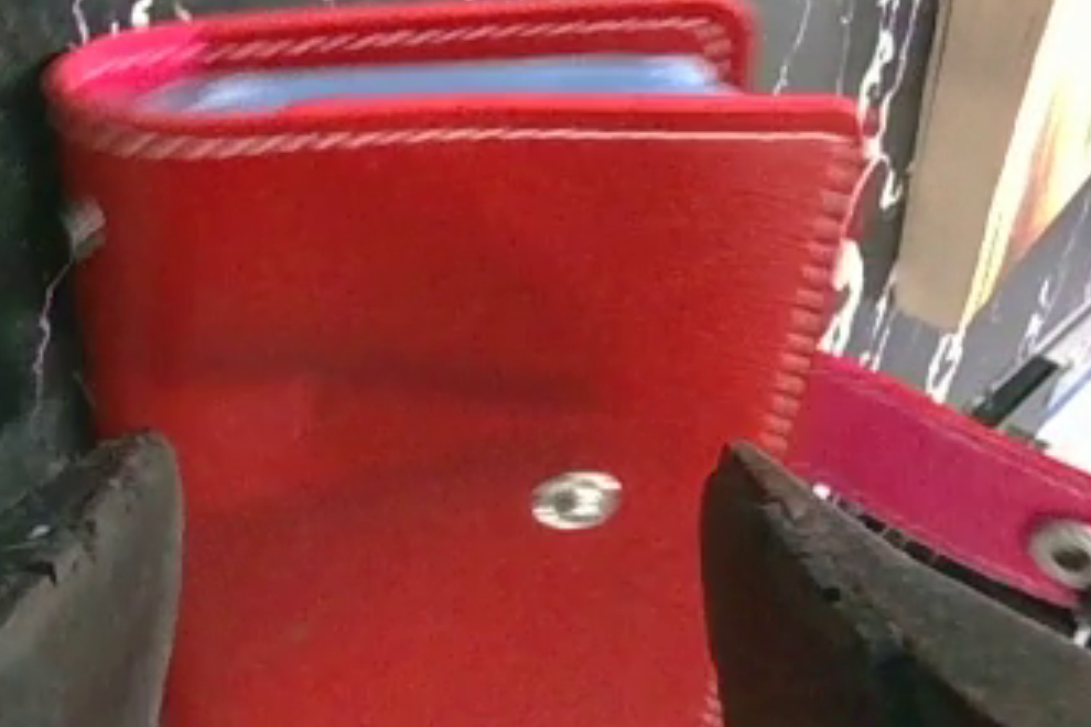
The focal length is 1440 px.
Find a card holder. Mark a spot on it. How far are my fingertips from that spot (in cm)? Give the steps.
Where the fingertips would meet: pixel (430, 448), depth ≈ 14.9 cm
Card holder: pixel (454, 305), depth ≈ 14.4 cm
Ahead = object depth - fingertip depth = 14.4 - 14.9 = -0.5 cm
Right of the fingertips ≈ 0.2 cm
Down from the fingertips ≈ -1.5 cm
Total distance = √(ahead² + right² + down²) = √((-0.5)² + 0.2² + (-1.5)²) = 1.6 cm
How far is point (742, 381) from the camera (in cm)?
15.4
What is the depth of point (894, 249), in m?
0.36
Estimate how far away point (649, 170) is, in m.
0.14
